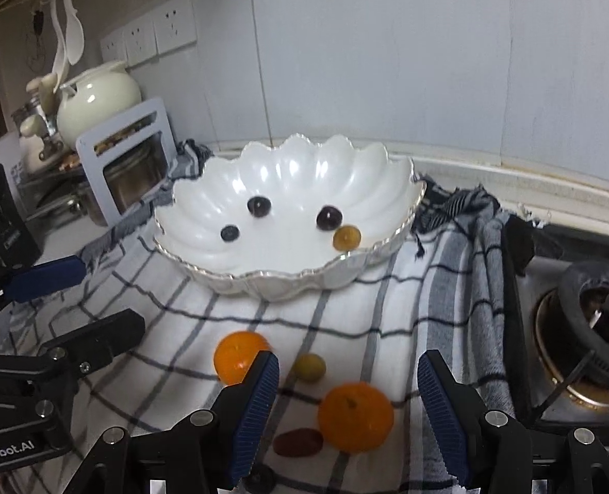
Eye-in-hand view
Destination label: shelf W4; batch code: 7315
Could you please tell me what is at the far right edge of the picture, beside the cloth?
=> A gas stove burner
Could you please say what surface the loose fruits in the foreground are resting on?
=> They are resting on a white cloth with a dark checked pattern.
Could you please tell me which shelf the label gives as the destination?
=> Shelf W4
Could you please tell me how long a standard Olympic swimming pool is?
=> A standard Olympic swimming pool is 50 metres long.
Does the red oblong fruit at column 298, row 441 or the bowl at column 369, row 164 sit farther from the camera?
=> the bowl
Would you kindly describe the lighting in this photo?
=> Rather dim indoor lighting
